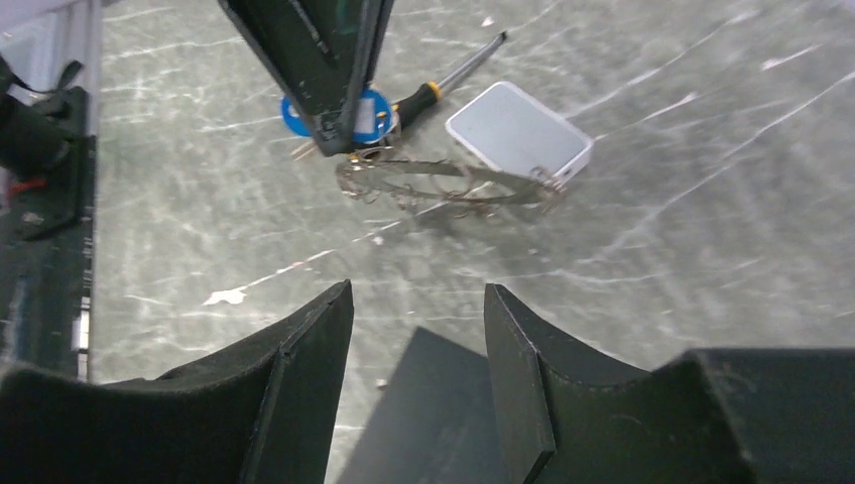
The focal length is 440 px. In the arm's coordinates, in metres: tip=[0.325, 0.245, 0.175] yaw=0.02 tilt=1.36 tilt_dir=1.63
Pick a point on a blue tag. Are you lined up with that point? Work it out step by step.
Blue tag: pixel (372, 128)
Where the gripper would land if lowered vertically: (467, 374)
Gap right in the picture ~ -0.021 m
Gap up in the picture ~ 0.076 m
Picture right, in the arm's axes = (cos(yaw), sin(yaw)) = (cos(0.02), sin(0.02)) = (1.000, 0.020)
Picture up, in the arm's axes = (-sin(yaw), cos(yaw)) = (-0.020, 1.000)
Move = gap right * picture right + gap up * picture up = -0.021 * (1.000, 0.020) + 0.076 * (-0.020, 1.000) = (-0.023, 0.076) m
Goal = tip + move = (0.325, 0.245) + (-0.023, 0.076) = (0.302, 0.321) m
Distance to move = sqrt((-0.023)**2 + 0.076**2) = 0.079 m
Lined up (within 0.02 m)? 0.079 >= 0.02, so no
